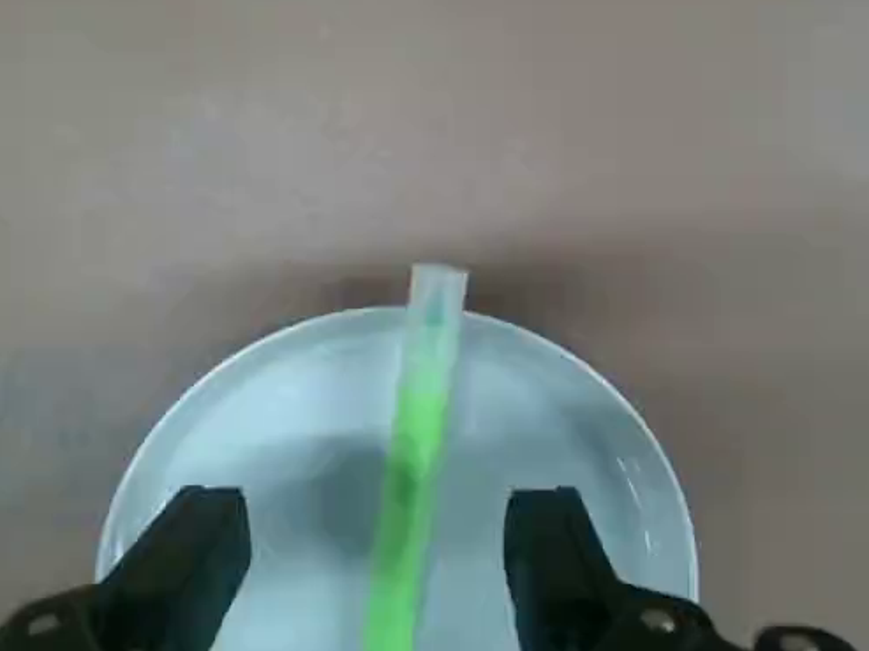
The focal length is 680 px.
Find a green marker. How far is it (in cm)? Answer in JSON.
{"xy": [409, 463], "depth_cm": 20.2}
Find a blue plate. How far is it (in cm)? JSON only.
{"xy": [208, 427], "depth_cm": 20.9}
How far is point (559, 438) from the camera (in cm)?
21.9
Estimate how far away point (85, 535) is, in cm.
22.0
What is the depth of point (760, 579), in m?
0.234
